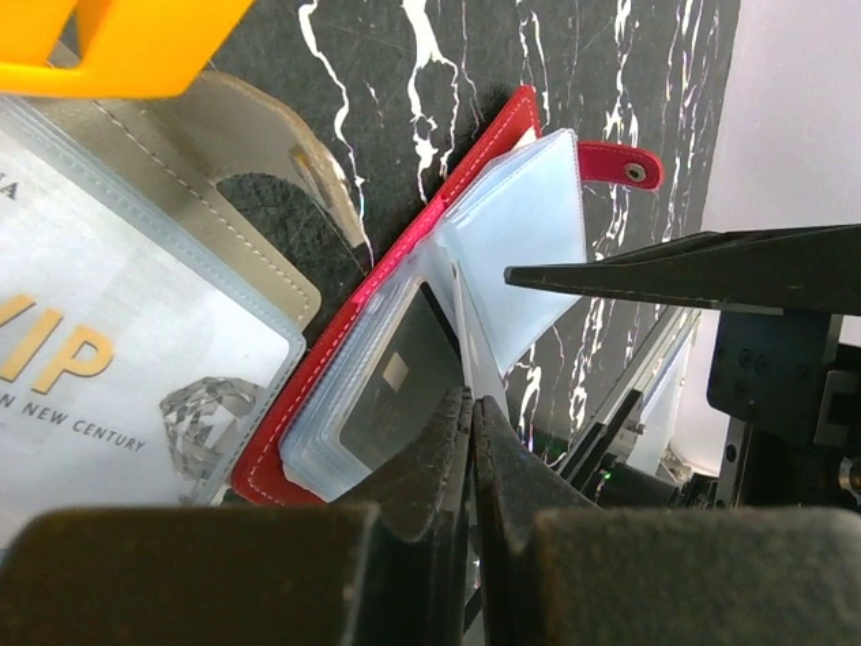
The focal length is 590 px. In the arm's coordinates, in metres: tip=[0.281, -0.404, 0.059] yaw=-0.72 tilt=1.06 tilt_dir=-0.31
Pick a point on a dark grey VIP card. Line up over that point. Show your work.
Dark grey VIP card: pixel (416, 371)
Going straight down, the gripper lands at: (372, 365)
Gap right in the picture ≈ 0.019 m
Gap up in the picture ≈ -0.013 m
Picture right, in the arm's axes = (cos(yaw), sin(yaw)) = (cos(-0.72), sin(-0.72)) = (0.752, -0.659)
Picture up, in the arm's axes = (-sin(yaw), cos(yaw)) = (0.659, 0.752)
Move = gap right · picture right + gap up · picture up = 0.019 · (0.752, -0.659) + (-0.013) · (0.659, 0.752) = (0.006, -0.022) m
Target = tip + move = (0.281, -0.404) + (0.006, -0.022) = (0.287, -0.426) m
Distance to move = √(0.006² + (-0.022)²) = 0.023 m
Already lined up (within 0.02 m)? 0.023 ≥ 0.02, so no
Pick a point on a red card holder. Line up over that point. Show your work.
Red card holder: pixel (620, 164)
Going straight down, the gripper lands at: (372, 365)
Gap right in the picture ≈ 0.109 m
Gap up in the picture ≈ 0.037 m
Picture right, in the arm's axes = (cos(yaw), sin(yaw)) = (cos(-0.72), sin(-0.72)) = (0.752, -0.659)
Picture up, in the arm's axes = (-sin(yaw), cos(yaw)) = (0.659, 0.752)
Move = gap right · picture right + gap up · picture up = 0.109 · (0.752, -0.659) + 0.037 · (0.659, 0.752) = (0.106, -0.044) m
Target = tip + move = (0.281, -0.404) + (0.106, -0.044) = (0.387, -0.448) m
Distance to move = √(0.106² + (-0.044)²) = 0.115 m
Already lined up (within 0.02 m)? 0.115 ≥ 0.02, so no
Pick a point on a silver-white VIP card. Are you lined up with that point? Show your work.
Silver-white VIP card: pixel (102, 360)
Going straight down, the gripper lands at: (372, 365)
Gap right in the picture ≈ -0.064 m
Gap up in the picture ≈ 0.037 m
Picture right, in the arm's axes = (cos(yaw), sin(yaw)) = (cos(-0.72), sin(-0.72)) = (0.752, -0.659)
Picture up, in the arm's axes = (-sin(yaw), cos(yaw)) = (0.659, 0.752)
Move = gap right · picture right + gap up · picture up = -0.064 · (0.752, -0.659) + 0.037 · (0.659, 0.752) = (-0.024, 0.070) m
Target = tip + move = (0.281, -0.404) + (-0.024, 0.070) = (0.257, -0.334) m
Distance to move = √((-0.024)² + 0.070²) = 0.074 m
Lined up (within 0.02 m)? 0.074 ≥ 0.02, so no
